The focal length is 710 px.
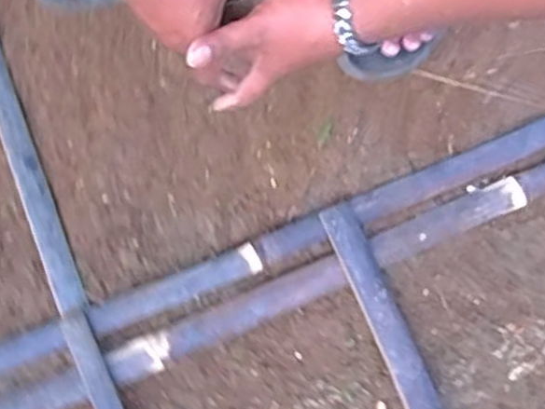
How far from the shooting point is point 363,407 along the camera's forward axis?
0.843 metres

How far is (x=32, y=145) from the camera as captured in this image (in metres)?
0.793

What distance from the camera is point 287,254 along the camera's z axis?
0.832 m

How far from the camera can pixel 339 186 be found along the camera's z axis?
86.9cm

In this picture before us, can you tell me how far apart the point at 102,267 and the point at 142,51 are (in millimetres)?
263

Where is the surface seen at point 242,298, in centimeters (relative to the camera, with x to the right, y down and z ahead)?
(-3.8, 10.6, 82.0)

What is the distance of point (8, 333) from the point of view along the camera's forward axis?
763 millimetres

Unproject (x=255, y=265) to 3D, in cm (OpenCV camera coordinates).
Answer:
(-2.3, 6.9, 81.9)

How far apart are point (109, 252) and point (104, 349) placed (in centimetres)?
10.9

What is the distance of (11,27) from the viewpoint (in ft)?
2.654

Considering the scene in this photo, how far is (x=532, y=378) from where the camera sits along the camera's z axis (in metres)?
0.888

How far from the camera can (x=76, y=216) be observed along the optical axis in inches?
31.43

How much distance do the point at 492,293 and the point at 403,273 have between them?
107 mm

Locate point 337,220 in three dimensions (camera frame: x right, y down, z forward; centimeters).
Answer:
(6.8, 1.6, 83.1)

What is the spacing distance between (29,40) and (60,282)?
0.295 m

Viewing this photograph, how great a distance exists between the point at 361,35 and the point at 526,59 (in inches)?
20.29

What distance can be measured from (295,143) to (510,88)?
271 mm

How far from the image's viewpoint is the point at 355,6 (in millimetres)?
485
